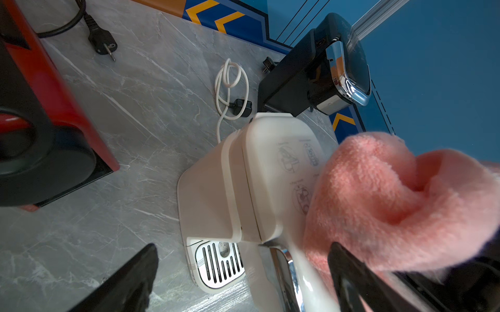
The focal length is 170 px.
Prompt: Quick sanity check: is the black plug at 237,105 closer than 32 inches to the end effector tips? Yes or no?
Response: Yes.

